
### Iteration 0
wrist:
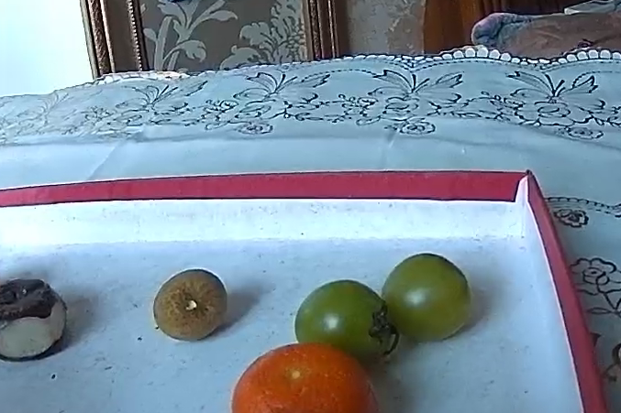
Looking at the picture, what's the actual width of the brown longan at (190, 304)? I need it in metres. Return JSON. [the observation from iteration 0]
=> {"value_m": 0.030}

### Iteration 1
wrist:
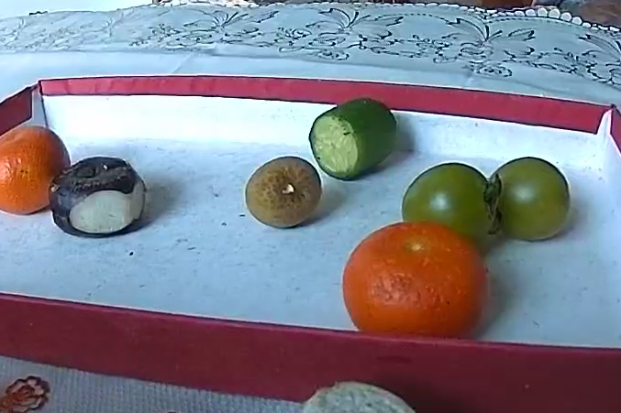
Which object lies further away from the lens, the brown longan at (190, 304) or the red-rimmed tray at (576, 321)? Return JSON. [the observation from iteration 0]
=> {"value": "brown longan"}
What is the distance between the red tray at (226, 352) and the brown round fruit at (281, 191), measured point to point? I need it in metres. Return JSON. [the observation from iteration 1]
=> {"value_m": 0.095}
